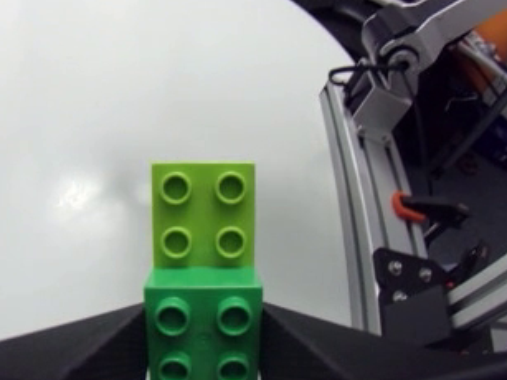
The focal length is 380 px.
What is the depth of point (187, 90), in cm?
42.3
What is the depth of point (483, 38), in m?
1.356
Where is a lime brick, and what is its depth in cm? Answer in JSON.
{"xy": [202, 190], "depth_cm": 10.8}
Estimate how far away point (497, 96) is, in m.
1.336
